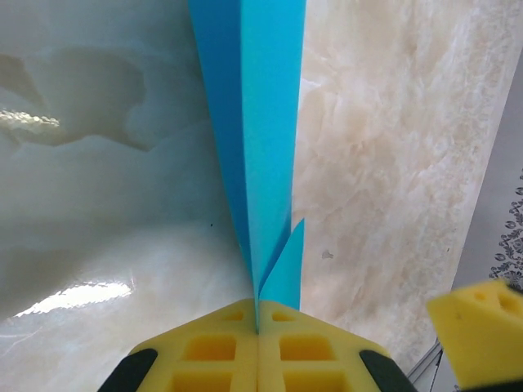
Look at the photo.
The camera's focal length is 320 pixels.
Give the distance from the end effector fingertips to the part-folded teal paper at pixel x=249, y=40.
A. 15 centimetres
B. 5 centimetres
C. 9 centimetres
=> C
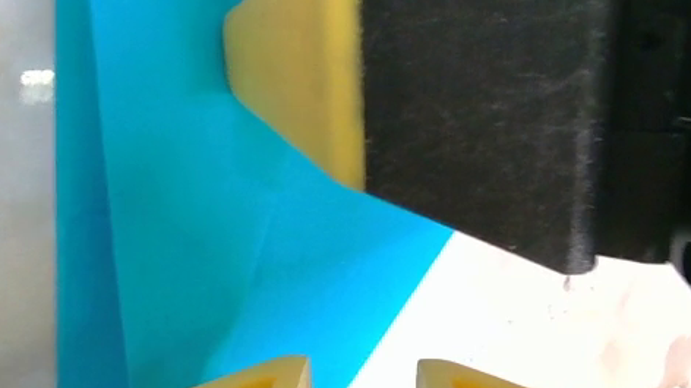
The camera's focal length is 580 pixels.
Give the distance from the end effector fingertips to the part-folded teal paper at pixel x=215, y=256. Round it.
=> 4 centimetres.
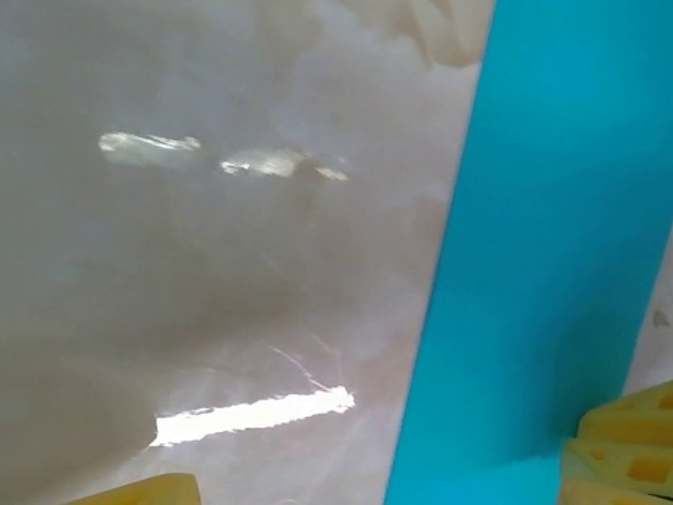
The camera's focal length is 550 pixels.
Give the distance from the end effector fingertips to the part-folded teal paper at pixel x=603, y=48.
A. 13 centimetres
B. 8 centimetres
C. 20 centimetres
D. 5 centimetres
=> A
